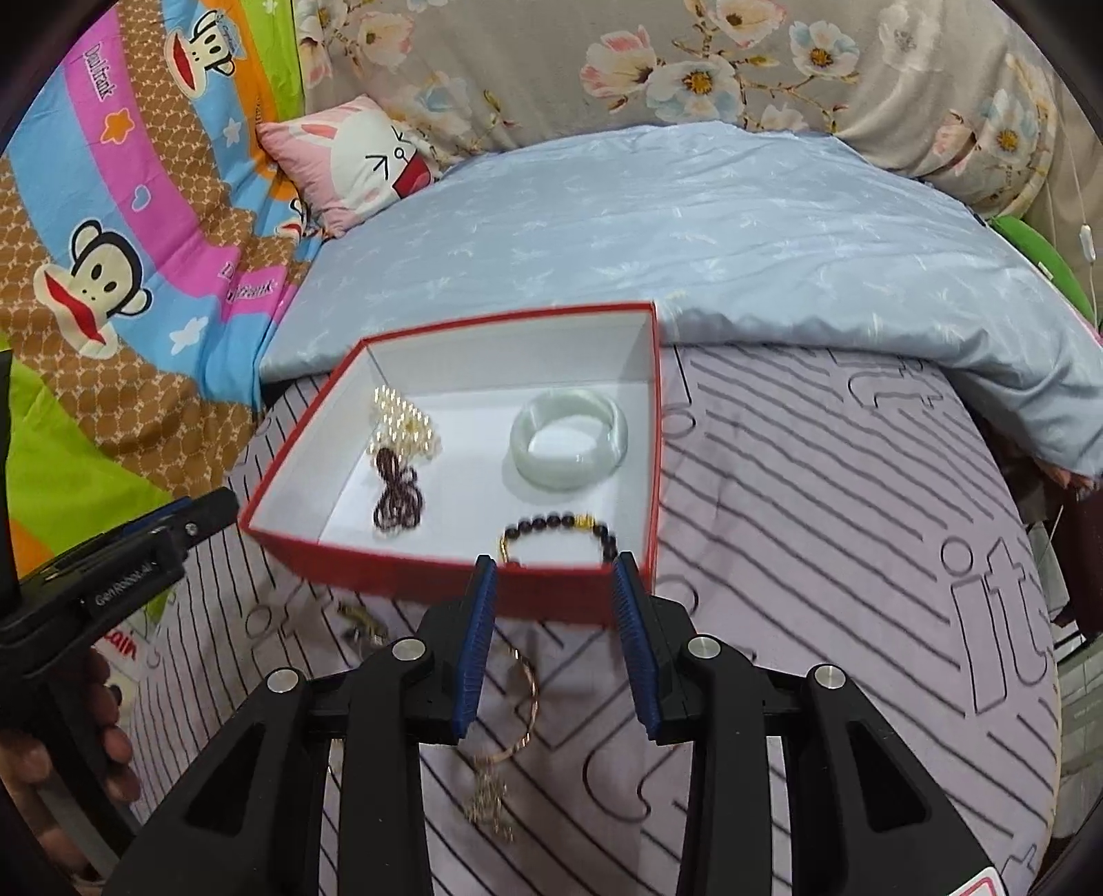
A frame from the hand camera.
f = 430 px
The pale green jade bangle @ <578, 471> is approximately 6.9 cm in width.
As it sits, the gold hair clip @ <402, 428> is 2.6 cm tall.
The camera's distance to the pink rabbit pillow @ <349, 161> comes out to 65.7 cm.
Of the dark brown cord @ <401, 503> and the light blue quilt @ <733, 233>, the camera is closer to the dark brown cord.
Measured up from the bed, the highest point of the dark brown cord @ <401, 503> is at 2.3 cm.
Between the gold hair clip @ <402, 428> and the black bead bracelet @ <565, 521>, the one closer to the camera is the black bead bracelet.
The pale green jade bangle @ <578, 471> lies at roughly 24.0 cm from the camera.
